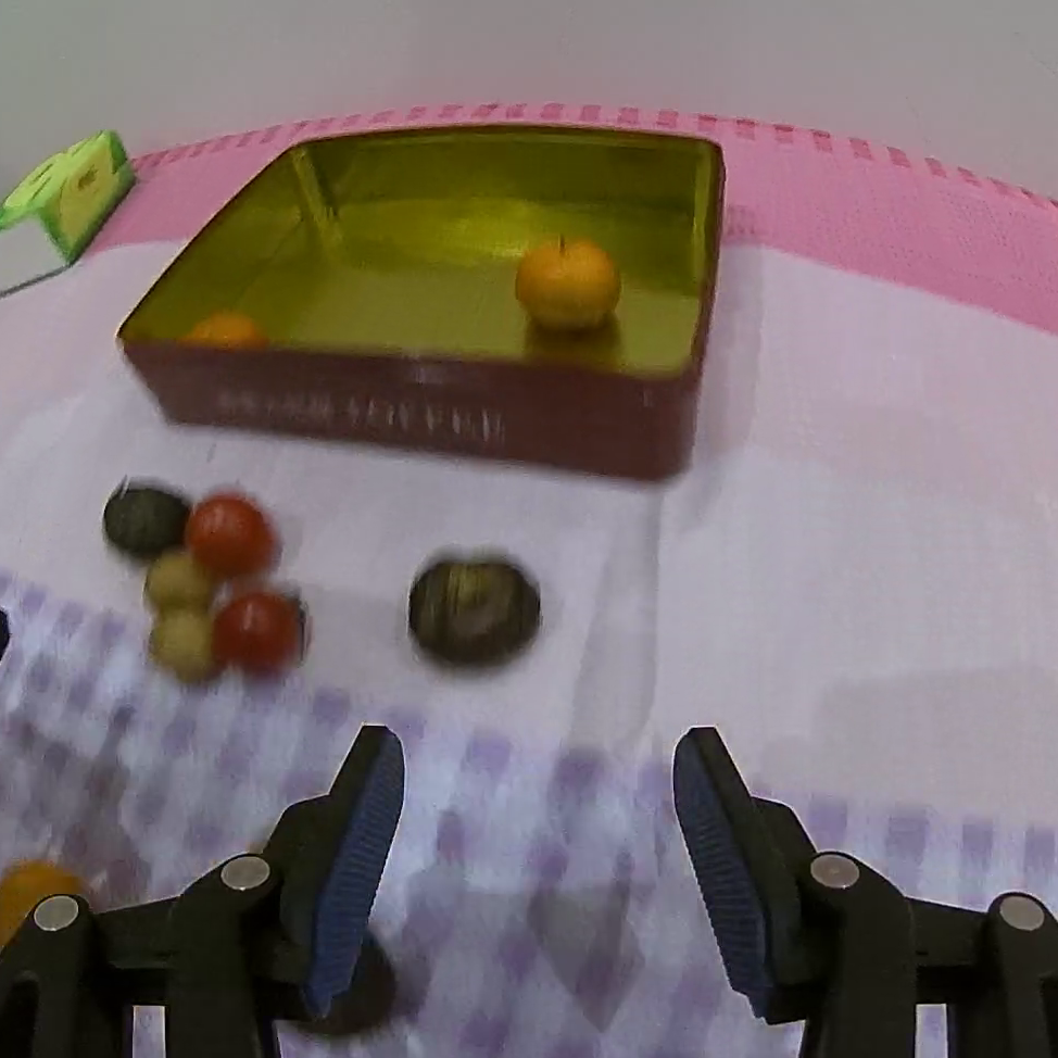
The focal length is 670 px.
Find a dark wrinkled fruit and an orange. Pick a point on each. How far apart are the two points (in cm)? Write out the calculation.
Dark wrinkled fruit: pixel (471, 605), depth ≈ 18.5 cm
Orange: pixel (25, 885), depth ≈ 14.3 cm
Gap across the image ≈ 16.2 cm
Depth gap = 18.5 - 14.3 = 4.2 cm
Distance = √(gap across the image² + depth gap²) = √(16.2² + 4.2²) = 16.7 cm
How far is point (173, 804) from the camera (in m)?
0.18
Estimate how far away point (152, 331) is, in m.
0.25
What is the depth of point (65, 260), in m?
0.37
